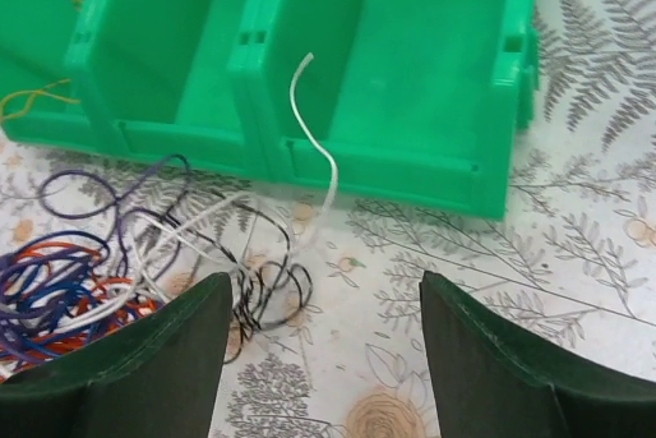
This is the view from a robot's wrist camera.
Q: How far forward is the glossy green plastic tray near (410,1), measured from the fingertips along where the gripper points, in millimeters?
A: Around 206 mm
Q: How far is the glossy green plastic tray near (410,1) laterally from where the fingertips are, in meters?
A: Right 0.048 m
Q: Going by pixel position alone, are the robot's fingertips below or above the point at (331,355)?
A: Above
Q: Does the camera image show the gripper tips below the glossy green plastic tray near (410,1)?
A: Yes
